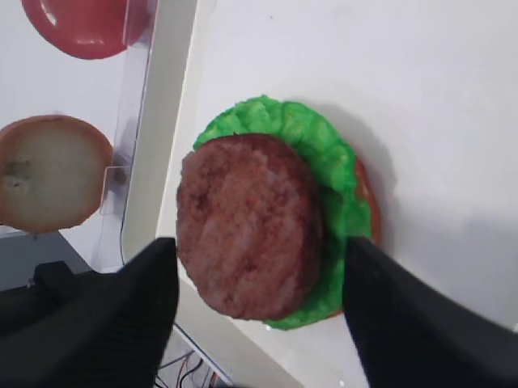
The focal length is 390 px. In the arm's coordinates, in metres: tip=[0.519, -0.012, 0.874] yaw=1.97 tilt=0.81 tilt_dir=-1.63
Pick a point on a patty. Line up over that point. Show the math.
Patty: pixel (248, 224)
Going straight down, the gripper lands at: (373, 231)
Offset right in the picture ≈ -0.030 m
Offset up in the picture ≈ 0.005 m
Picture right, in the arm's axes = (cos(yaw), sin(yaw)) = (cos(1.97), sin(1.97)) = (-0.389, 0.921)
Picture up, in the arm's axes = (-sin(yaw), cos(yaw)) = (-0.921, -0.389)
Move = offset right * picture right + offset up * picture up = -0.030 * (-0.389, 0.921) + 0.005 * (-0.921, -0.389) = (0.007, -0.030) m
Target = tip + move = (0.519, -0.012) + (0.007, -0.030) = (0.526, -0.042) m
Length of the move = sqrt(0.007^2 + (-0.030)^2) = 0.031 m
Lined up already (within 0.02 m)? 0.031 >= 0.02, so no
